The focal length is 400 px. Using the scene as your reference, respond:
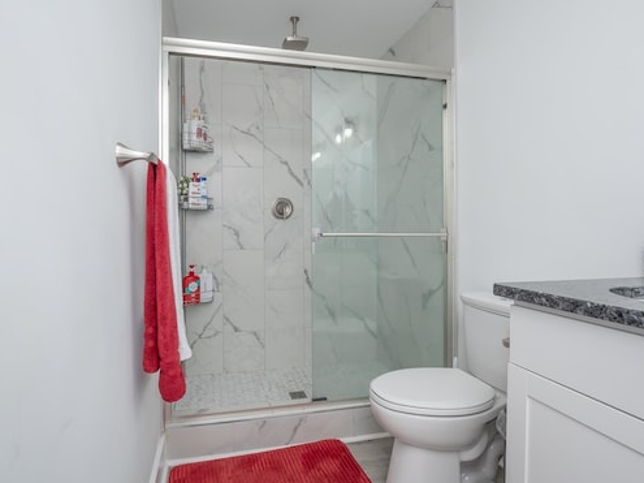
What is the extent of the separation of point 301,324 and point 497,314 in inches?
68.1

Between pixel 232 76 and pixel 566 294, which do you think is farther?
pixel 232 76

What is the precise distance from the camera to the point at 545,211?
158 centimetres

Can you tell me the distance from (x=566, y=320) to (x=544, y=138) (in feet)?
3.35

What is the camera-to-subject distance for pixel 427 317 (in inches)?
89.0

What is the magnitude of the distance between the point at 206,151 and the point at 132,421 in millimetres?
1977

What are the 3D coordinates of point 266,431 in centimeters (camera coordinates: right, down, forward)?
(-28, 94, 200)

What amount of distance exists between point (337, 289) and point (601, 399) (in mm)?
1463

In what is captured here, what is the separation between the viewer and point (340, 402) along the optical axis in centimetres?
214

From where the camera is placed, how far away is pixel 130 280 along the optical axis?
116 cm

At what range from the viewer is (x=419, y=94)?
2229 millimetres

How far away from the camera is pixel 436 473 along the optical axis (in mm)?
1453

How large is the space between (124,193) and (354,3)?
1.98 m

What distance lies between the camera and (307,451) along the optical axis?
194cm

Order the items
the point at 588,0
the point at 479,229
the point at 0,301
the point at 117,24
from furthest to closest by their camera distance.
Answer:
1. the point at 479,229
2. the point at 588,0
3. the point at 117,24
4. the point at 0,301

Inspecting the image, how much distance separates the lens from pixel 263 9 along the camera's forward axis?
8.00ft

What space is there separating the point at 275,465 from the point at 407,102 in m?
1.97

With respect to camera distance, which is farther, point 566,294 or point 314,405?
point 314,405

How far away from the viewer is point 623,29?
1257mm

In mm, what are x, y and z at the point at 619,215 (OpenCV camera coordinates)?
(976, -86, 1285)

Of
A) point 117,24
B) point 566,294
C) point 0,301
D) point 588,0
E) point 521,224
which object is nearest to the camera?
point 0,301

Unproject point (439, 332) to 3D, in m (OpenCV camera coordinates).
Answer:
(0.66, 0.51, 2.25)

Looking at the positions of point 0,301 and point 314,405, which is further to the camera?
point 314,405
